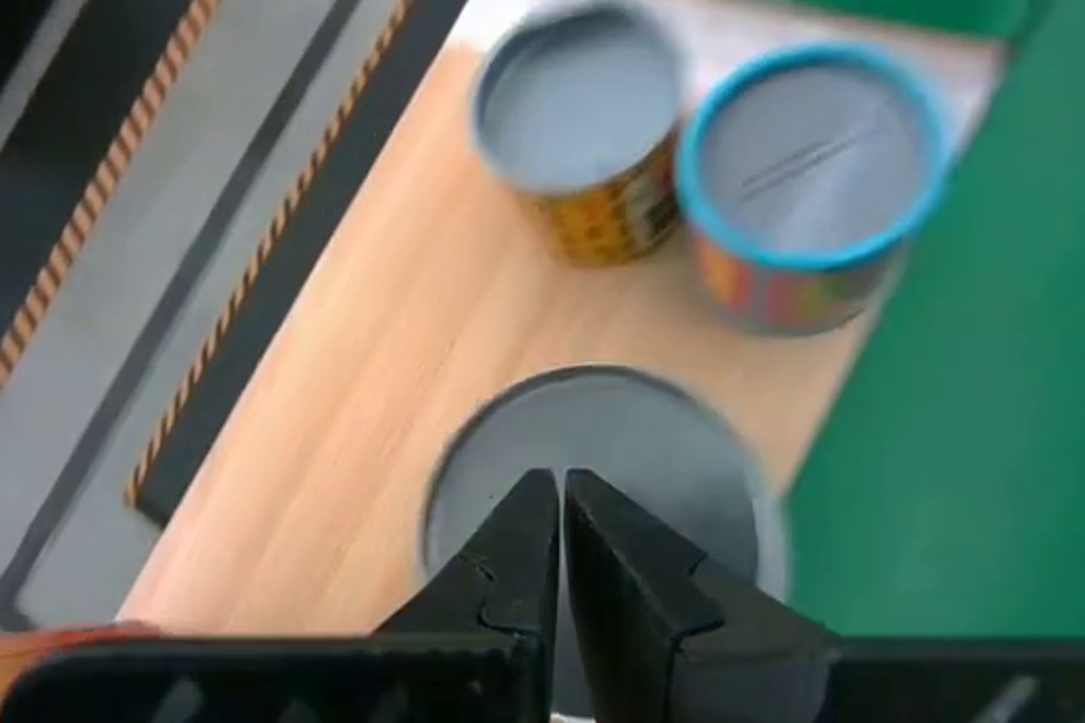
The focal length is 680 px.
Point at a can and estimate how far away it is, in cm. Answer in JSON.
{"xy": [578, 84], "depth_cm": 19.9}
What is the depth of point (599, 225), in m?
0.21
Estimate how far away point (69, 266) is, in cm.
173.0
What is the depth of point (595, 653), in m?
0.08
